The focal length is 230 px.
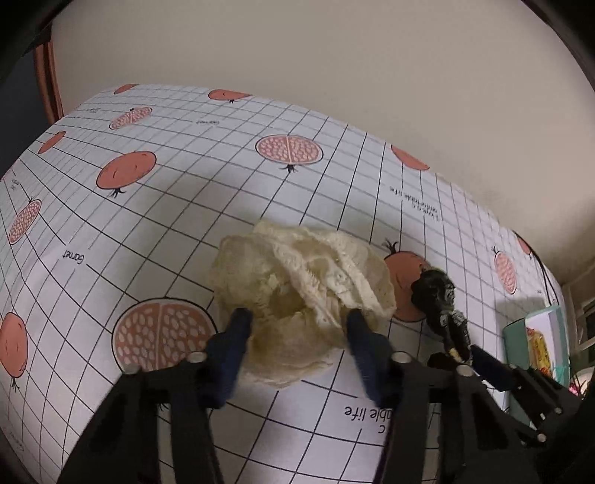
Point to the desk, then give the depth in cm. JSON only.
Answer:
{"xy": [179, 208], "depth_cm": 16.7}

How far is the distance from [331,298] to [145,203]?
0.170 meters

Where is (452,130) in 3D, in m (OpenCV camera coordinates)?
(0.240, -0.190, 0.245)

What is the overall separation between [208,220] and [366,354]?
143 mm

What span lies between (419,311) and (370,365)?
4.26 inches

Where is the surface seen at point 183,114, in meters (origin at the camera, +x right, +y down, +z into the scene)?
(-0.152, -0.195, 0.245)

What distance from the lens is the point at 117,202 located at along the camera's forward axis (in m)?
0.159

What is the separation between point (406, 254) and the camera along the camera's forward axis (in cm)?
18.5

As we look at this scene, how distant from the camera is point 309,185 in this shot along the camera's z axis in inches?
8.07

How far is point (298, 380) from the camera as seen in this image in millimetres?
109

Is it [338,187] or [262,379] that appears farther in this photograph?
[338,187]

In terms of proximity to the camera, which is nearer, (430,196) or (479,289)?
(479,289)

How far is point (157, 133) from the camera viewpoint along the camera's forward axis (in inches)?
8.52

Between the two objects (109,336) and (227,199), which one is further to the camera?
(227,199)

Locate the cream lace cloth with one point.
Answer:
[301, 294]

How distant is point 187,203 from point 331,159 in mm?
155

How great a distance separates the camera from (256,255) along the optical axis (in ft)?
0.378

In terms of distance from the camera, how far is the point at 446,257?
195 mm

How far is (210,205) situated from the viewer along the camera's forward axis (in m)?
0.174
